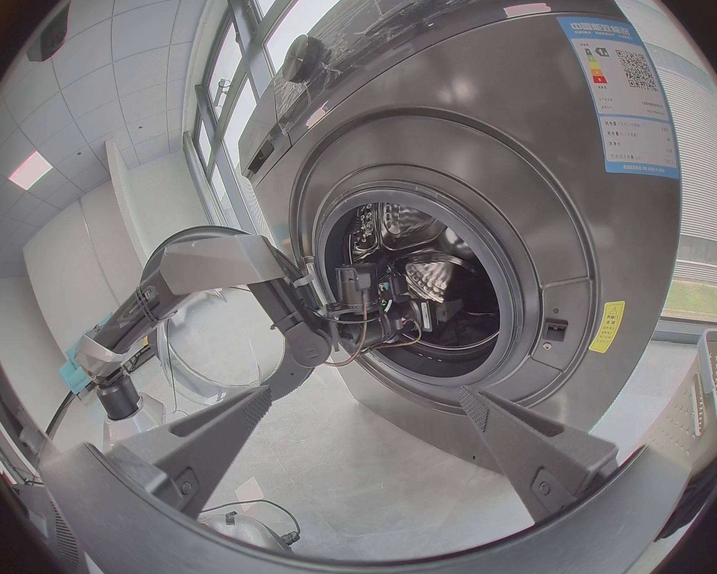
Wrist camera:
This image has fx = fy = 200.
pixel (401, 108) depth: 0.134 metres.
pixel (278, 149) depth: 0.259 metres.
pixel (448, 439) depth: 0.367 metres.
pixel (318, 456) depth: 0.513 metres.
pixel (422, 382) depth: 0.328 metres.
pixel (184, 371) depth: 0.380 metres.
